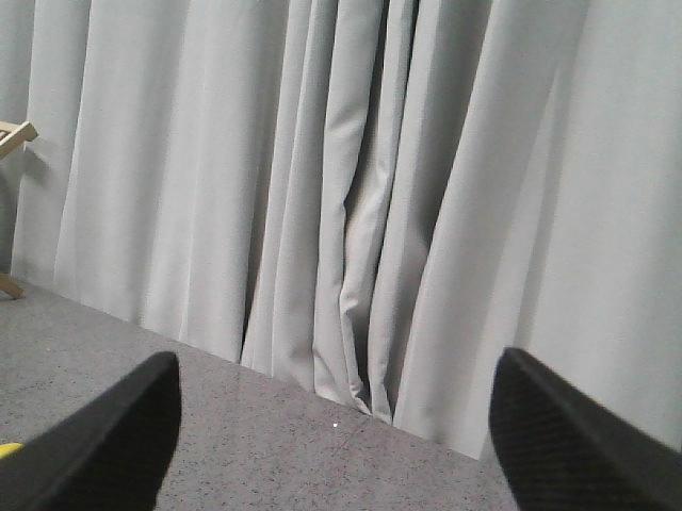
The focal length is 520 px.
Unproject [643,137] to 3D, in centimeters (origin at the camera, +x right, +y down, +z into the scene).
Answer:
(29.1, -10.4, 51.4)

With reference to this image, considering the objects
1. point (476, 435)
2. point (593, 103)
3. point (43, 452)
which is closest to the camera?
point (43, 452)

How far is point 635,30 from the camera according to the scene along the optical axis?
521mm

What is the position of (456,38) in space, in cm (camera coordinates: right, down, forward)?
(12.3, -22.5, 57.5)

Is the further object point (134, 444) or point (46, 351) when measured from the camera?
point (46, 351)

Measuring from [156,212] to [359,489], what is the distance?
0.520 metres

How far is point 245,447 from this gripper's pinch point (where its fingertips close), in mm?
475

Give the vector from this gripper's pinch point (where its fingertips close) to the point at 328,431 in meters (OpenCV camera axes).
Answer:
(-0.019, 0.184, 0.484)

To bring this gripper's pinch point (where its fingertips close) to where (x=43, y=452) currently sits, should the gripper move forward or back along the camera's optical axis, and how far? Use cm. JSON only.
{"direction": "back", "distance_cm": 4.3}

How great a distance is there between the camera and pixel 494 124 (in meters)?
0.557

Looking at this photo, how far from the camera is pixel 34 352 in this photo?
67.4 cm

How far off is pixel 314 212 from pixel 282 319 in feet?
0.484

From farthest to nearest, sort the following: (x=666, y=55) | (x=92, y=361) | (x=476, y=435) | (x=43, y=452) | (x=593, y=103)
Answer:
(x=92, y=361)
(x=476, y=435)
(x=593, y=103)
(x=666, y=55)
(x=43, y=452)

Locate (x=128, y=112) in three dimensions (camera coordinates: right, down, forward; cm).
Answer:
(-31.8, -19.4, 77.4)

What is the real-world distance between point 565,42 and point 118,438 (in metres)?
0.596

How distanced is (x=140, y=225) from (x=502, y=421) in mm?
784

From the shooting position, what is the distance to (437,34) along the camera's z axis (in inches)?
22.07

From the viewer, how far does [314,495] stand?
0.491m

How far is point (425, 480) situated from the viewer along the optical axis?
542mm

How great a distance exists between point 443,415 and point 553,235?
0.247 m

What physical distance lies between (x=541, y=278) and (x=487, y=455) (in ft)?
0.703

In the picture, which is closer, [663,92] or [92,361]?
[663,92]

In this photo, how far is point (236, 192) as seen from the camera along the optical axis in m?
0.709

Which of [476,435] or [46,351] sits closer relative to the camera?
[476,435]

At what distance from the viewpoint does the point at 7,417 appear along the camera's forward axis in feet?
1.740

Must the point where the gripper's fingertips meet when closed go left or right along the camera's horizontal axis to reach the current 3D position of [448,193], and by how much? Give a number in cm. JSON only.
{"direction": "right", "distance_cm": 11.5}

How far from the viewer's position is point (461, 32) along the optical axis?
577mm
